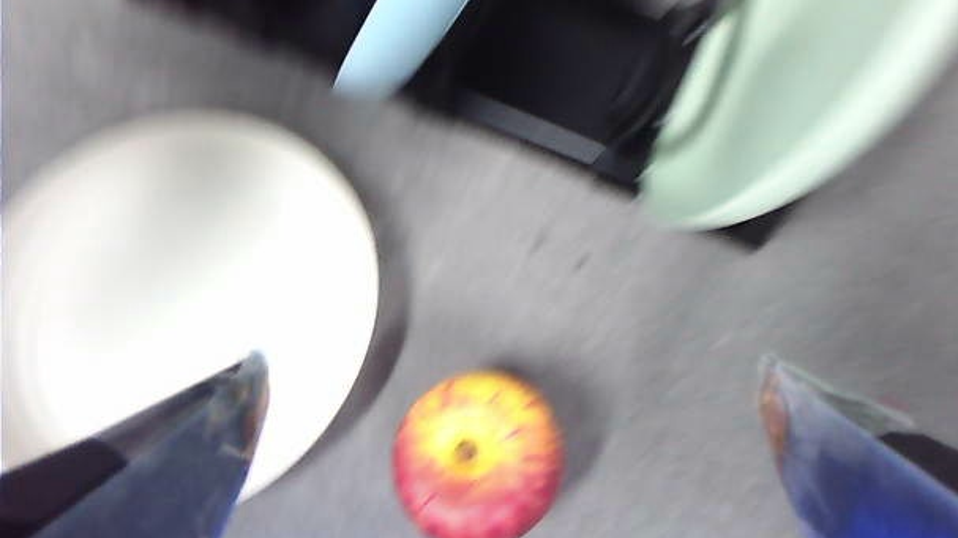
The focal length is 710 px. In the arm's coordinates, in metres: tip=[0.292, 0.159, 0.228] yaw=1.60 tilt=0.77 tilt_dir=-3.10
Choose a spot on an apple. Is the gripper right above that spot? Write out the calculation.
Apple: pixel (477, 458)
Going straight down, the gripper lands at: (515, 459)
Error right in the image ≈ -0.015 m
Error up in the image ≈ 0.001 m
Image right, in the arm's axes = (cos(yaw), sin(yaw)) = (cos(1.60), sin(1.60)) = (-0.029, 1.000)
Image up, in the arm's axes = (-sin(yaw), cos(yaw)) = (-1.000, -0.029)
Move = error right × image right + error up × image up = -0.015 × (-0.029, 1.000) + 0.001 × (-1.000, -0.029) = (-0.001, -0.015) m
Goal = tip + move = (0.292, 0.159) + (-0.001, -0.015) = (0.291, 0.144) m
Distance to move = √((-0.001)² + (-0.015)²) = 0.015 m
Lined up (within 0.02 m)? 0.015 < 0.02, so yes
